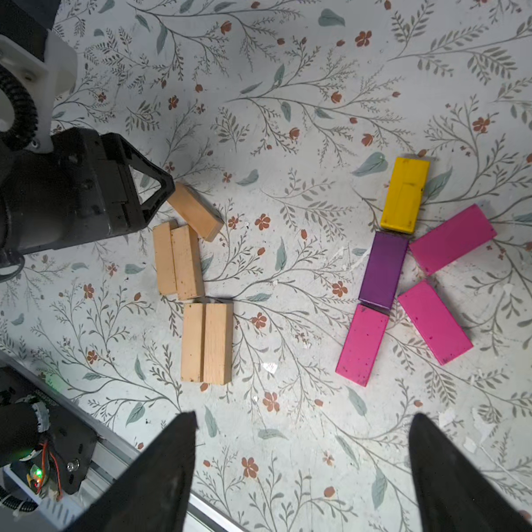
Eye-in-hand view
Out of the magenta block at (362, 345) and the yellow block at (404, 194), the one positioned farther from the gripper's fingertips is the yellow block.
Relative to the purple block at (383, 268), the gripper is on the left.
